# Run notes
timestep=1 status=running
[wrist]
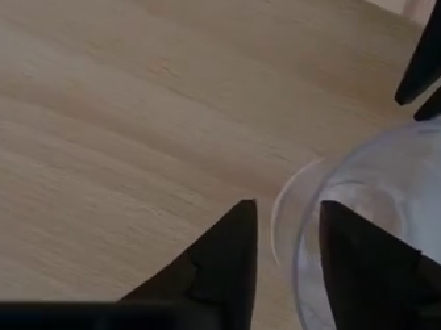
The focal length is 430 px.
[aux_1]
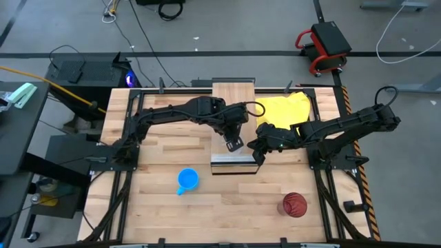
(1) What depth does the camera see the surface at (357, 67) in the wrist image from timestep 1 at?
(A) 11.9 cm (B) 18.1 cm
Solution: B
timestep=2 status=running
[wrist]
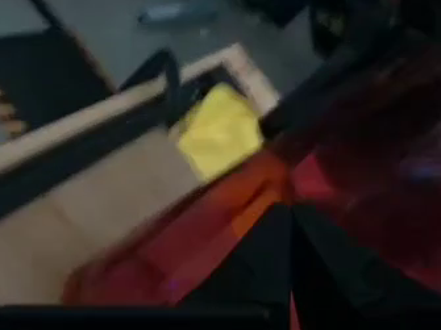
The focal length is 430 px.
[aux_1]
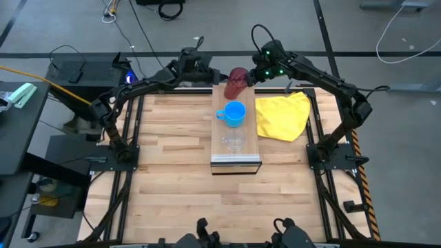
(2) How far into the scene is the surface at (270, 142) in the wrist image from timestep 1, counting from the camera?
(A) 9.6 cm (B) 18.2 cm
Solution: B
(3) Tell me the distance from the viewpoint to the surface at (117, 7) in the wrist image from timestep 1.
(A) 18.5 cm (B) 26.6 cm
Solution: A
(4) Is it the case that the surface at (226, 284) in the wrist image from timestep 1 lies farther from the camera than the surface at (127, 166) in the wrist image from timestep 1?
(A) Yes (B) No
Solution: B
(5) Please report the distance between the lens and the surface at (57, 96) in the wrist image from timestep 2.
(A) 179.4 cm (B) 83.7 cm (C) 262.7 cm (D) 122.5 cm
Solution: A
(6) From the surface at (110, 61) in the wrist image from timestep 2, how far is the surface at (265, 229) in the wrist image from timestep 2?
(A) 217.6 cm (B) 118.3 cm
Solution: A
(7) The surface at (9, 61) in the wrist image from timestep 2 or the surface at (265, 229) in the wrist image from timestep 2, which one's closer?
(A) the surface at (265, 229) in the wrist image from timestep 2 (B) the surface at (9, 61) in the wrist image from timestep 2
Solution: A
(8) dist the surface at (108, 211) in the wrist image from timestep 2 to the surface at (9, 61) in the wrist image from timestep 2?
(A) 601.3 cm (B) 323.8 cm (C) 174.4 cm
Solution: C
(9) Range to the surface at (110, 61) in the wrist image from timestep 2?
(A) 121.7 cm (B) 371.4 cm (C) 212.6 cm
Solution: C
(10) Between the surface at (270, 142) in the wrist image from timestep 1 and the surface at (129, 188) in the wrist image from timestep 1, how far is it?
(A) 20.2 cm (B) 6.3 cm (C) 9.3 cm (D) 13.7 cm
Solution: B
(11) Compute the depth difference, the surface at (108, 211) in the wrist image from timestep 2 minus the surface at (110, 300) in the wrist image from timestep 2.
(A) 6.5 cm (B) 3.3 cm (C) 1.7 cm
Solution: A
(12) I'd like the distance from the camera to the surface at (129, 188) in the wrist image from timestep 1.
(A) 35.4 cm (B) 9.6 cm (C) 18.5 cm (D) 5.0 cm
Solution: C
